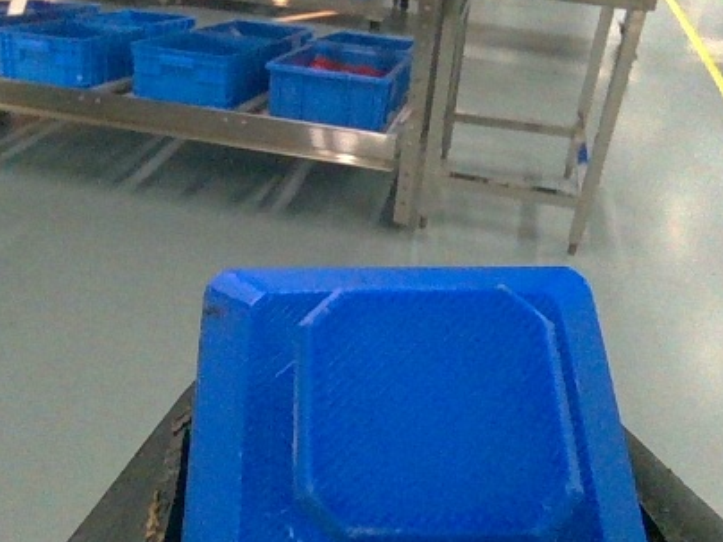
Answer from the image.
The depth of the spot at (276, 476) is 6.8 centimeters.
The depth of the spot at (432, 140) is 215.0 centimeters.
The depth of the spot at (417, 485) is 6.6 centimeters.
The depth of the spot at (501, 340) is 7.4 centimeters.
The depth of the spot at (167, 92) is 212.1 centimeters.
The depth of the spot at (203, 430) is 7.4 centimeters.
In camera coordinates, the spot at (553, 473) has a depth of 6.8 centimeters.
